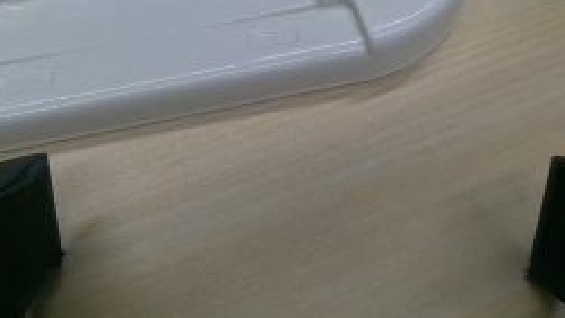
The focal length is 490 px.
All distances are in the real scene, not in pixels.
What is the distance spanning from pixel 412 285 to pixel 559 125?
0.05m

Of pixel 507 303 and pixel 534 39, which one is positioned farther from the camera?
pixel 534 39

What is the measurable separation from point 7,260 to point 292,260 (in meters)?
0.05

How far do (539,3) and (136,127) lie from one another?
0.11 metres

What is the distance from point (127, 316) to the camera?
0.09 metres

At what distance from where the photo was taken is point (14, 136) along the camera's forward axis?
101mm

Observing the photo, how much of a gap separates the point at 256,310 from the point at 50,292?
4.0cm

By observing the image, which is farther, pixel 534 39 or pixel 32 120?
pixel 534 39

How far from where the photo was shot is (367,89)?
0.381 ft

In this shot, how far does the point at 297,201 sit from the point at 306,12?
0.04m

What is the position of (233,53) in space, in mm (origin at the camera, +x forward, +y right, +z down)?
(105, -11, -23)

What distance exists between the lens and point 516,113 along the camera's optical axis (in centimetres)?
11.5

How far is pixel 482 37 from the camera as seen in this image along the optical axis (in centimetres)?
12.4

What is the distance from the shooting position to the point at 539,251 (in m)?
0.09

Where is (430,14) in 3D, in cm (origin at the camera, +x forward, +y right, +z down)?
(11.1, 3.3, -3.2)

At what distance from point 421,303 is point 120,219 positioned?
62 millimetres

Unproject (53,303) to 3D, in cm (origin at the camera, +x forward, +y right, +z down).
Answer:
(9.2, -4.4, 2.8)

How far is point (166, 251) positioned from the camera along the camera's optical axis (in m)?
0.10

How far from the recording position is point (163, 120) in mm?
109

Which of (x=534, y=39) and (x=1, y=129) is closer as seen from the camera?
(x=1, y=129)

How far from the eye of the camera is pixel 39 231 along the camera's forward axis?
0.253 feet
